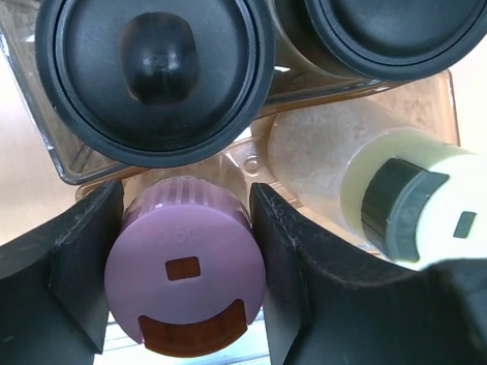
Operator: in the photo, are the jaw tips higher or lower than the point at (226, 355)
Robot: Higher.
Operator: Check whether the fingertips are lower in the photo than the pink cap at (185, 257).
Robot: No.
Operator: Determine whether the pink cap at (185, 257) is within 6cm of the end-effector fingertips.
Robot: Yes.
